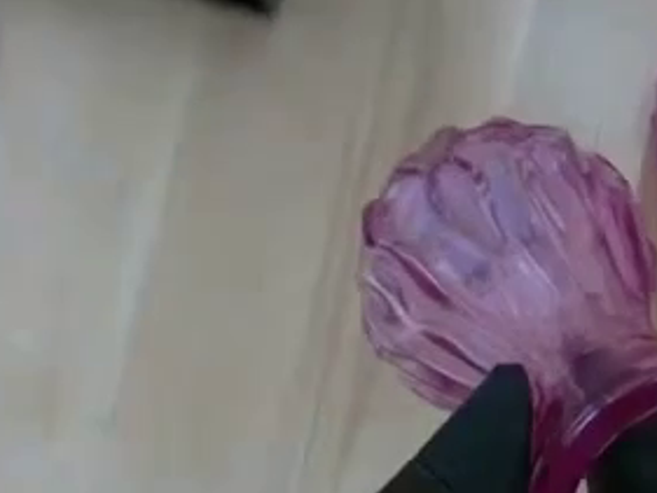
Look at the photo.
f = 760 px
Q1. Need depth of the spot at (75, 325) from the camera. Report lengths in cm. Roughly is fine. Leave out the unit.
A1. 23

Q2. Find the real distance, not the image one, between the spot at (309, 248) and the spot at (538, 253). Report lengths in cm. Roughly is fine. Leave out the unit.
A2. 11

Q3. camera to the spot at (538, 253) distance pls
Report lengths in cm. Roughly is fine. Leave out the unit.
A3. 12

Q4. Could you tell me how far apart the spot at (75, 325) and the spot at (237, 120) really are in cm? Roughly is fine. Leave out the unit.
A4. 7

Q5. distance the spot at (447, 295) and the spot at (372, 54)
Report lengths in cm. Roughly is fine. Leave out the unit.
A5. 12

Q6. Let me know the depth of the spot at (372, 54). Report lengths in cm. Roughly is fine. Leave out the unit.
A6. 23

